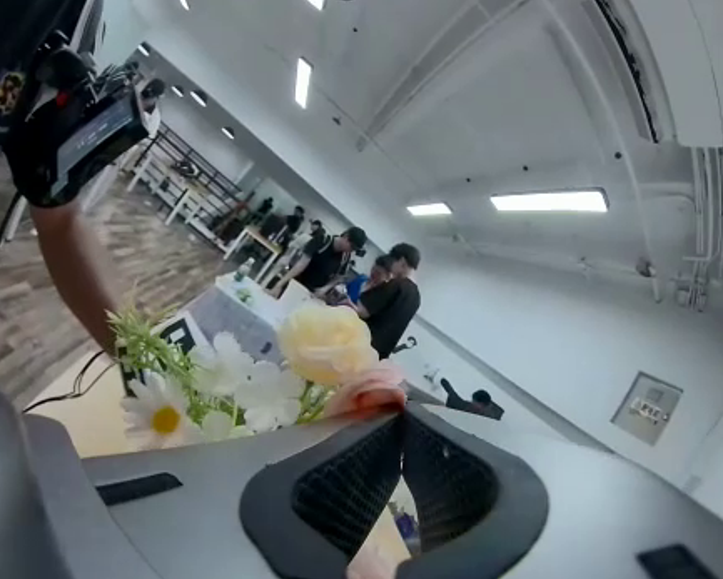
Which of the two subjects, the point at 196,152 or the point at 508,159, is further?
the point at 196,152

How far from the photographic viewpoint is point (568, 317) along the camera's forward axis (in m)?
2.269

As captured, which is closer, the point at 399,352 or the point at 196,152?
the point at 399,352

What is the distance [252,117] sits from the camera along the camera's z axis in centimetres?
445.3

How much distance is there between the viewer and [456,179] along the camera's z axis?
3434 millimetres

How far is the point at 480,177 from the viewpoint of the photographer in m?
2.976

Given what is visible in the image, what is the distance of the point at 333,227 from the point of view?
18.094ft

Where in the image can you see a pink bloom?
[371, 397]

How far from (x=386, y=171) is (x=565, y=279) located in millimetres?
3974

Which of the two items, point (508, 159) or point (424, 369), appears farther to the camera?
point (424, 369)

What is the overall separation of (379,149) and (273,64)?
2.769 m

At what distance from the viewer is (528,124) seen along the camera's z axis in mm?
1777

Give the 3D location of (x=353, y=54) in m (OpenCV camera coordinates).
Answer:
(-0.229, -3.126, 2.667)

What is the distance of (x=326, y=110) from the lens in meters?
4.495

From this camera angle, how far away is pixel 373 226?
542.2cm

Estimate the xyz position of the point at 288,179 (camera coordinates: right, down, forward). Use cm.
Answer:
(-162.0, -234.4, 518.0)

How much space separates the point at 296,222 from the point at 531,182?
176.31 inches

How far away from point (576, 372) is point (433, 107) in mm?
3380
